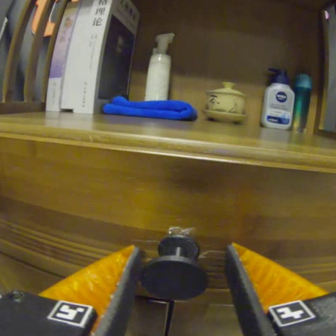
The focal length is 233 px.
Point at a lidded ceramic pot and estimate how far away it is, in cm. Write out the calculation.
Location: (225, 102)
Edge pixels: (206, 99), (245, 104)
Apparent size = sqrt((245 - 206)^2 + (104 - 99)^2) = 39 px
Physical size ≈ 6.9 cm
Distance from the camera = focal length * physical size / apparent size = 233 * 6.9 / 39 = 41.2 cm
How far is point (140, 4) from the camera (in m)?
0.412
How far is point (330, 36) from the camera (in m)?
0.361
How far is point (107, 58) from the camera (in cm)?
32.9
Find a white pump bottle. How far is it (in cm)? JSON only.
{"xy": [158, 69], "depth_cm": 40.3}
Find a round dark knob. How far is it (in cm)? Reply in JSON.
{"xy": [175, 271], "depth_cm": 11.0}
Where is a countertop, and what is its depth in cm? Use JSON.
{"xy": [224, 143], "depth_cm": 14.5}
